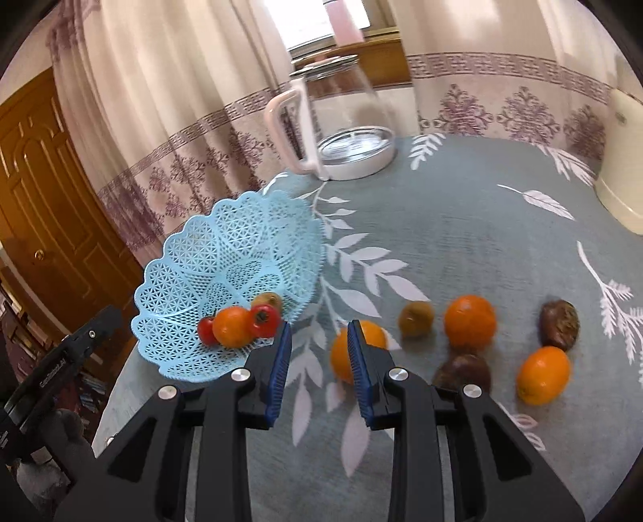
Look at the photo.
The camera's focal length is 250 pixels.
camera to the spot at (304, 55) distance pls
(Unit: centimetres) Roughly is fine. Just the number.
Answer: 50
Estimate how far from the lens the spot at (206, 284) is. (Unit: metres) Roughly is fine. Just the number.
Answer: 0.28
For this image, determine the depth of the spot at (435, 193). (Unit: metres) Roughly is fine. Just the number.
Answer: 0.27
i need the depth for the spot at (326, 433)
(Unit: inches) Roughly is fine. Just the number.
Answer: 6
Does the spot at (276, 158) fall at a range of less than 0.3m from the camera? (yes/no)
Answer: no
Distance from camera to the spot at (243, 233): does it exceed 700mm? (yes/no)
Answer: no
